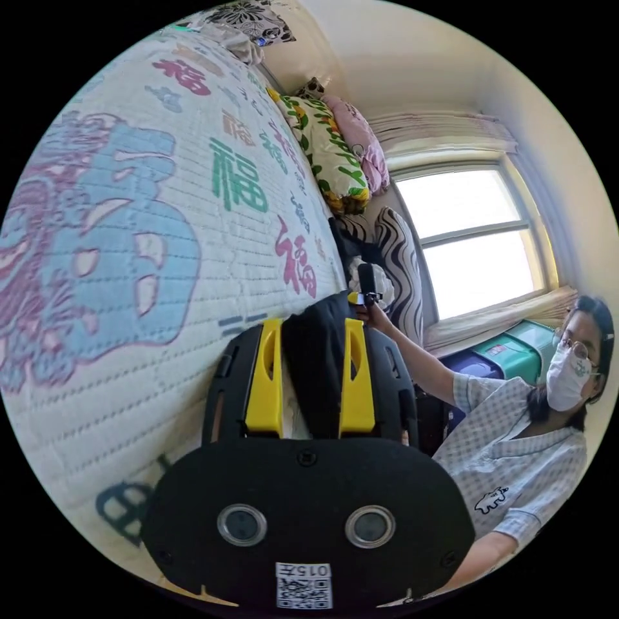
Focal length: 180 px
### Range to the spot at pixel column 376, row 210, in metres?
around 1.189 m

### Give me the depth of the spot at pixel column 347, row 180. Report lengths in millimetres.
around 777 mm

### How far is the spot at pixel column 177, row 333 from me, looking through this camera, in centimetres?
around 8.2 cm

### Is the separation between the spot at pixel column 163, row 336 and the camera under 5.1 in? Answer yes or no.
yes

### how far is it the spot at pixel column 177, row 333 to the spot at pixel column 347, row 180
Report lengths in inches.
around 40.6 in

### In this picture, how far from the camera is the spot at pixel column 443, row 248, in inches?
around 52.2 in

